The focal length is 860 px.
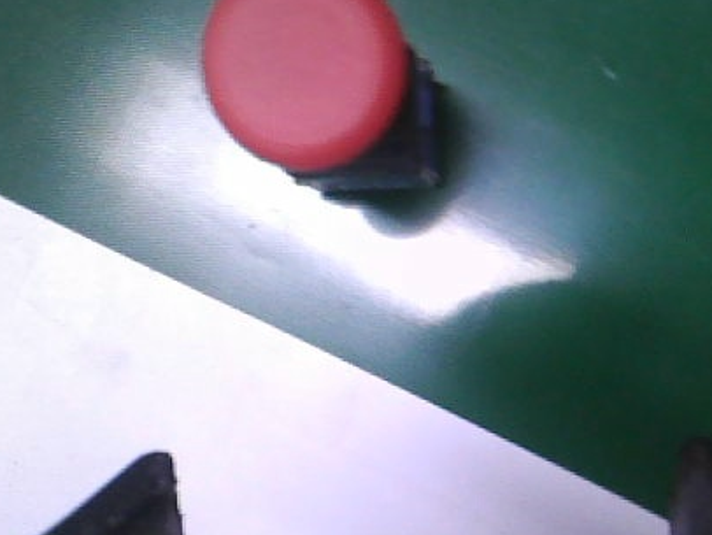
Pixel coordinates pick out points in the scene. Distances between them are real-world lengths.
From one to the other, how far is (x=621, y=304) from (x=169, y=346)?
0.529ft

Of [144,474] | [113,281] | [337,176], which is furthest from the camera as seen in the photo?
[113,281]

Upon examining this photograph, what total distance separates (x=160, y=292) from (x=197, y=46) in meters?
0.10

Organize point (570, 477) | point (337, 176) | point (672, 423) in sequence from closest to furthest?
point (337, 176), point (672, 423), point (570, 477)

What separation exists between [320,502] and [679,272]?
0.15 m

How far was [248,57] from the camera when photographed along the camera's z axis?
0.517 ft

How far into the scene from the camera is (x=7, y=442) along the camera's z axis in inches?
12.38

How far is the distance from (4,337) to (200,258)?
117 millimetres

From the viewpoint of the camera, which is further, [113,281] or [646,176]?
[113,281]

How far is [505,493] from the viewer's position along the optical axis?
0.28 m

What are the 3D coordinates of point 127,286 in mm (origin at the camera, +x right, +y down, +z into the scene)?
(-80, 7, 310)

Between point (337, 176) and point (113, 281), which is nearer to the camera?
point (337, 176)

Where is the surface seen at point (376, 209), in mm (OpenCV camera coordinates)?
(5, -15, 229)

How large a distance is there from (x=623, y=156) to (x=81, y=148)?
0.476 feet

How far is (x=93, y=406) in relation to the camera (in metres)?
0.31

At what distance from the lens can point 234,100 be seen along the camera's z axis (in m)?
0.16

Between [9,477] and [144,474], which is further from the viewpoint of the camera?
[9,477]

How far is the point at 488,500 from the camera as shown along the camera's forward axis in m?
0.28

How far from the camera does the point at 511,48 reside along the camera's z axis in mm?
224

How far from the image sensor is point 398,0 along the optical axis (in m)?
0.23

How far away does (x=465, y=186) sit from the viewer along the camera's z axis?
225 millimetres

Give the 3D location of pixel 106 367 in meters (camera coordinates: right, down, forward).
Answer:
(-0.087, 0.035, 0.310)

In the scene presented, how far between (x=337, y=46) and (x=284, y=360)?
163 millimetres
